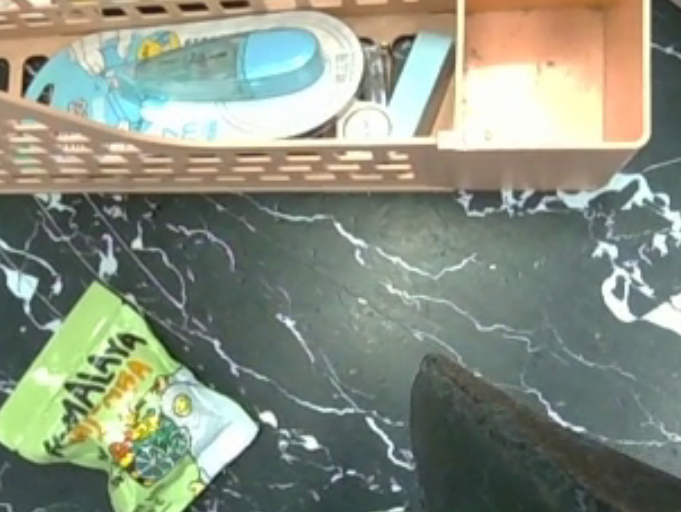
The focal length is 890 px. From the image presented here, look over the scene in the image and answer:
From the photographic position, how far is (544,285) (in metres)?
0.401

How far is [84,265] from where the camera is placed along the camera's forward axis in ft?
1.410

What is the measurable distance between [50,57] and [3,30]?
0.096 feet

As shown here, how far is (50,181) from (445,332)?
0.198 metres

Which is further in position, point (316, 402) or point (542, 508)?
point (316, 402)

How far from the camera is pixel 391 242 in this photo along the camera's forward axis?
0.411 metres

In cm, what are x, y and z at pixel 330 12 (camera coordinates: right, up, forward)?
(-0.5, 11.2, 41.0)

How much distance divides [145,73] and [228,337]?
5.06 inches

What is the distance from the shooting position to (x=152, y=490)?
1.294ft

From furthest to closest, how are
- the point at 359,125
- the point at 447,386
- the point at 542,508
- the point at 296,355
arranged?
the point at 296,355 > the point at 359,125 > the point at 447,386 > the point at 542,508

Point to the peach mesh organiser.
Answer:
[170,138]

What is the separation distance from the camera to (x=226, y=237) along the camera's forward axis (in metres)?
0.422

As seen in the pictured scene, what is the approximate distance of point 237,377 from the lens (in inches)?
16.30

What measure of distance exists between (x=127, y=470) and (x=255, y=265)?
11.2 cm

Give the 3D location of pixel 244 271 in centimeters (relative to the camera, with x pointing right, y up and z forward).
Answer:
(-4.6, -0.7, 41.9)

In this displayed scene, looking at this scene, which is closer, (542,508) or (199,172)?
(542,508)

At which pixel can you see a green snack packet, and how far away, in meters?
(131, 413), 0.398 meters

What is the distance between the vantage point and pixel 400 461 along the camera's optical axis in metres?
0.401

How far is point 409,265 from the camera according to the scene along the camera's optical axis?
409 millimetres
